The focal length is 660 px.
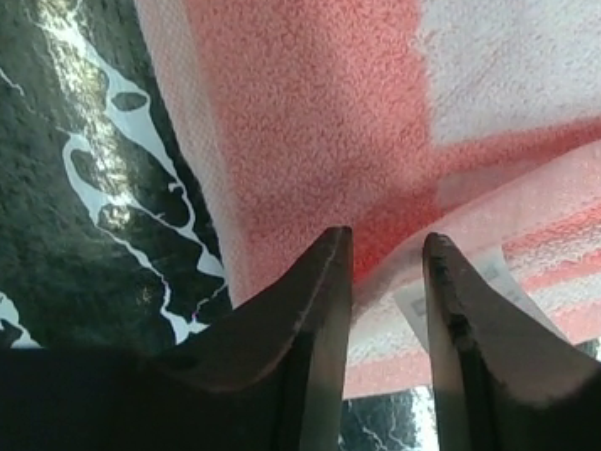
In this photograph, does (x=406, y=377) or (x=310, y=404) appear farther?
(x=406, y=377)

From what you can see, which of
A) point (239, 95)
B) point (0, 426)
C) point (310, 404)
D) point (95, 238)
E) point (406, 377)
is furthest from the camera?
point (406, 377)

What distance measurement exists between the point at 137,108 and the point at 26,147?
26mm

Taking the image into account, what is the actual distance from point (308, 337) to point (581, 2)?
0.365 ft

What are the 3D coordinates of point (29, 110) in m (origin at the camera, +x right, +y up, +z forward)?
(-0.061, 0.026, 0.156)

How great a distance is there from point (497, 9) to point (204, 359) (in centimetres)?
11.0

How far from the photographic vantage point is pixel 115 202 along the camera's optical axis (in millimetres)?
168

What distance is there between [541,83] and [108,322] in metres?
0.13

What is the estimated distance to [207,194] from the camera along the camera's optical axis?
160mm

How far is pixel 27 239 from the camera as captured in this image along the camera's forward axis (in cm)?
17.0

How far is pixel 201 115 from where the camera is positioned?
5.80 inches

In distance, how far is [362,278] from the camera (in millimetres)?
174

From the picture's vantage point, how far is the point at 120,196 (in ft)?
0.55

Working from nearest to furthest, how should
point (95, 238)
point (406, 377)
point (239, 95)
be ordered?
point (239, 95), point (95, 238), point (406, 377)

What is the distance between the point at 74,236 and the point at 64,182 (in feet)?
0.05

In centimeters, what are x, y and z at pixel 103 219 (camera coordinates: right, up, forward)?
(-4.8, 0.2, 17.0)

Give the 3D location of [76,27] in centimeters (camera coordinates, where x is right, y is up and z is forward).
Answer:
(-4.9, 4.4, 14.9)

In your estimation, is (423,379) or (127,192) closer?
(127,192)

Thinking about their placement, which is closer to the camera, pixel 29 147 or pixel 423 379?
pixel 29 147

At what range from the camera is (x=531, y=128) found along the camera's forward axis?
6.32 inches

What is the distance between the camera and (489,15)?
5.74 inches

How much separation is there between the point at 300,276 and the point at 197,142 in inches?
2.12

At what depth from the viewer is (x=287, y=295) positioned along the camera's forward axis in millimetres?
103
